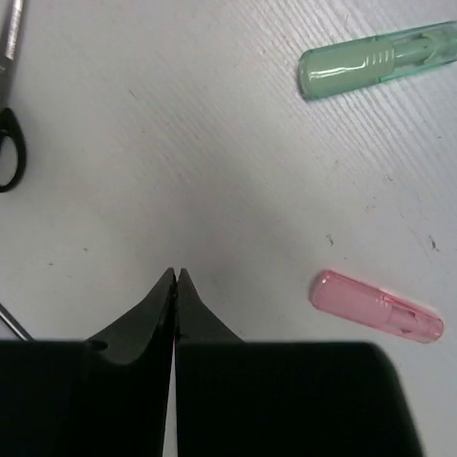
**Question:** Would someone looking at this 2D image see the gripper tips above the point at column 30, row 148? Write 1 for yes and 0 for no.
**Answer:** 0

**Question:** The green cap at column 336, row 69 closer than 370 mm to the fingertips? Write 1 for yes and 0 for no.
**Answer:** 1

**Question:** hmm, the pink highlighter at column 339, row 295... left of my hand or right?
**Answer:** right

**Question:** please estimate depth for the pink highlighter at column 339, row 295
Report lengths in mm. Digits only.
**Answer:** 244

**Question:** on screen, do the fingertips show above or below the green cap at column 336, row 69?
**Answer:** below

